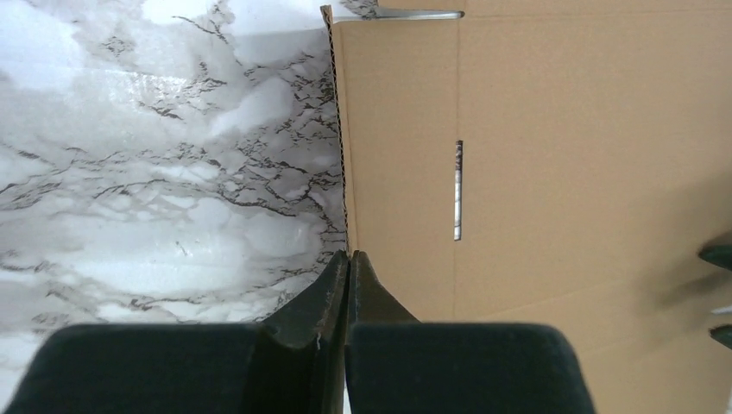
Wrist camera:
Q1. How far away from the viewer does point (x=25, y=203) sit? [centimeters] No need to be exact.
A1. Looks like 16 cm.

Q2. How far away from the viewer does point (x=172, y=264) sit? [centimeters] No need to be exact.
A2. Looks like 18 cm.

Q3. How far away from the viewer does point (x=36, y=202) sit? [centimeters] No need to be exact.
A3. Looks like 16 cm.

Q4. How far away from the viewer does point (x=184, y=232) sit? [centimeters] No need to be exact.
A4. Looks like 18 cm.

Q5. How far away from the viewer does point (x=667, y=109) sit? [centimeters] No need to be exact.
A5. Looks like 24 cm.

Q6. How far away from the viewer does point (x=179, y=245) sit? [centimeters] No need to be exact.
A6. Looks like 18 cm.

